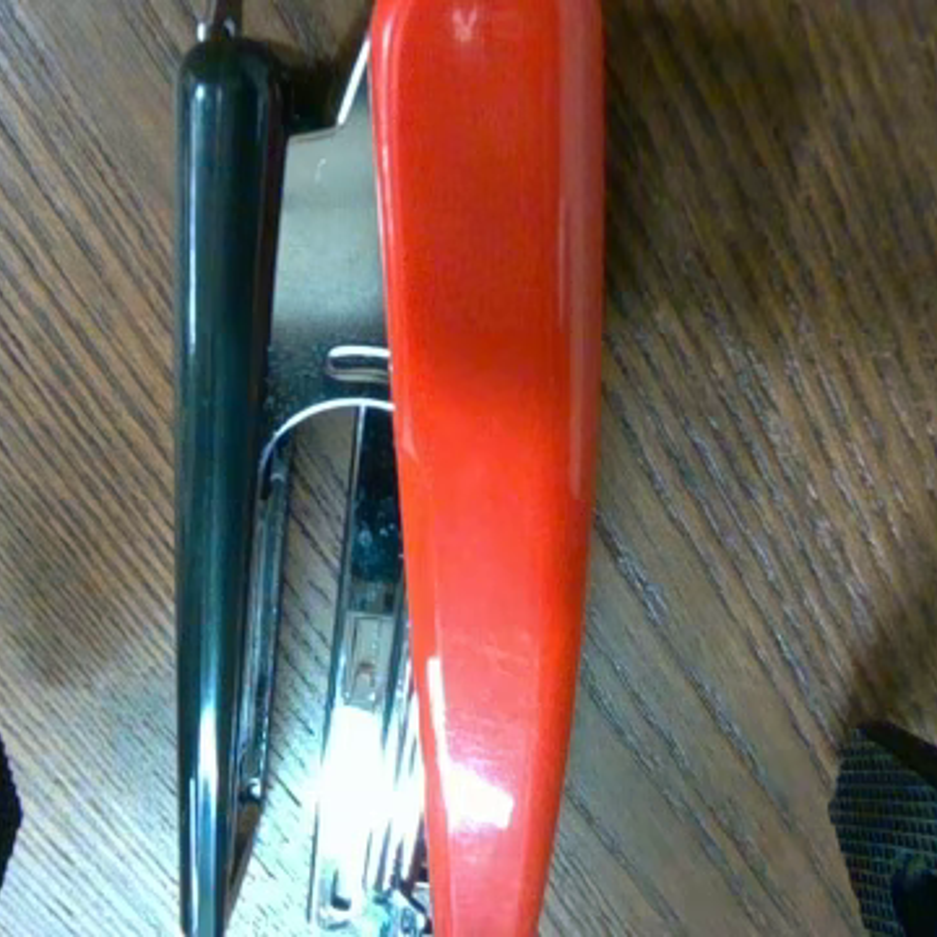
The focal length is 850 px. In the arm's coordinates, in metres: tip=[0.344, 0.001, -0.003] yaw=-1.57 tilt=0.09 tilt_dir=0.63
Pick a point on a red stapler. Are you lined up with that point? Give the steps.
Red stapler: pixel (485, 391)
Where the gripper would land: (426, 769)
Offset right in the picture: about 0.005 m
Offset up in the picture: about 0.049 m
Picture right, in the arm's axes = (cos(yaw), sin(yaw)) = (cos(-1.57), sin(-1.57)) = (0.001, -1.000)
Picture up, in the arm's axes = (-sin(yaw), cos(yaw)) = (1.000, 0.001)
Move = offset right * picture right + offset up * picture up = 0.005 * (0.001, -1.000) + 0.049 * (1.000, 0.001) = (0.049, -0.005) m
New position = tip + move = (0.344, 0.001) + (0.049, -0.005) = (0.393, -0.004) m
Length of the move = sqrt(0.049^2 + (-0.005)^2) = 0.049 m
Lined up (within 0.02 m)? 0.049 >= 0.02, so no
